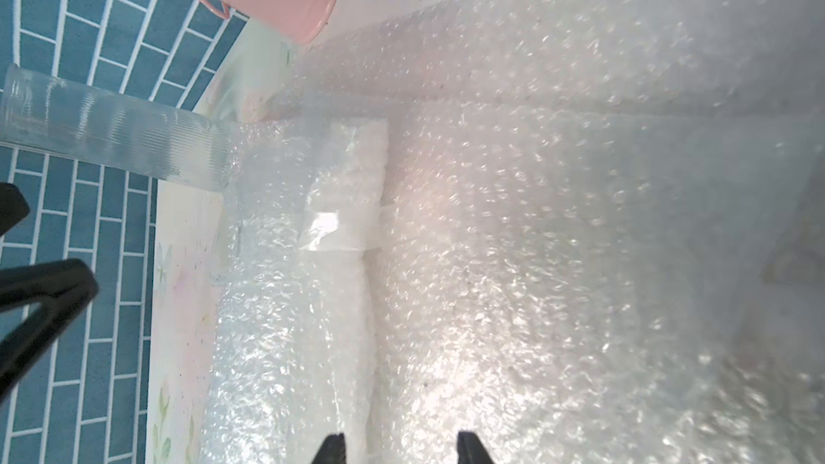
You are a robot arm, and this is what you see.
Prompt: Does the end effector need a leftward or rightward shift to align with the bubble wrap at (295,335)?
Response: left

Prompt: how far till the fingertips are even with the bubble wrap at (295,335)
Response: 95 millimeters

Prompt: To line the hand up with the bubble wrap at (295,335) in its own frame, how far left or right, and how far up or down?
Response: 53 millimeters to the left, then 48 millimeters down

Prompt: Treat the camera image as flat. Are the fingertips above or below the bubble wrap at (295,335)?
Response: below

